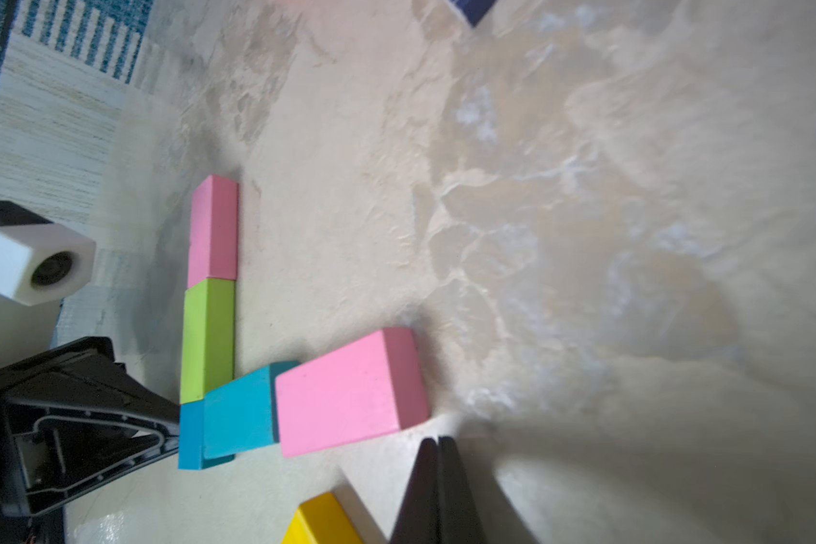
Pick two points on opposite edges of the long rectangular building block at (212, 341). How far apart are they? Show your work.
True size ~ 3.1 cm
Opposite edges: (182, 340), (234, 342)
Size in pixels = sqrt((234 - 182)**2 + (342 - 340)**2) = 52 px
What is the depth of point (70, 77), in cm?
44.4
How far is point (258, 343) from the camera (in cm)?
16.9
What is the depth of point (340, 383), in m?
0.108
